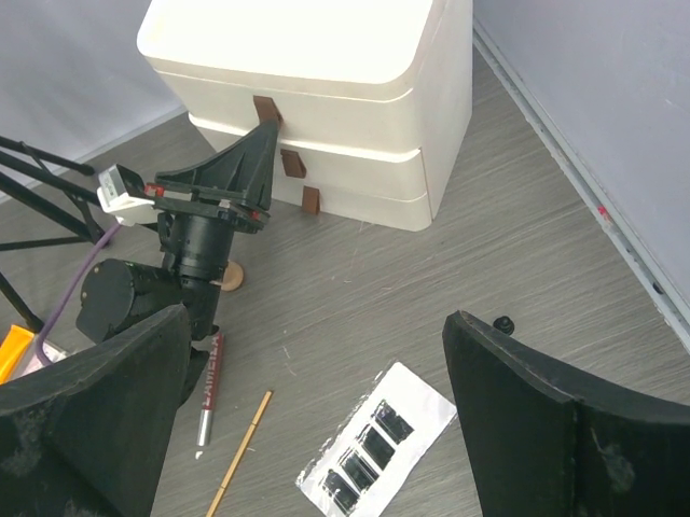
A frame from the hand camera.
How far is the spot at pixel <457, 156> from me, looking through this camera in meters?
0.589 m
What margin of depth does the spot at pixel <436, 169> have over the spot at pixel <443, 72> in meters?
0.082 m
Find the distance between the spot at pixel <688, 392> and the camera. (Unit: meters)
0.441 m
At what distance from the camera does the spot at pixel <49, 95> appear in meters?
0.669 m
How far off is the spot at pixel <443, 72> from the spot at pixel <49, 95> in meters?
0.586 m
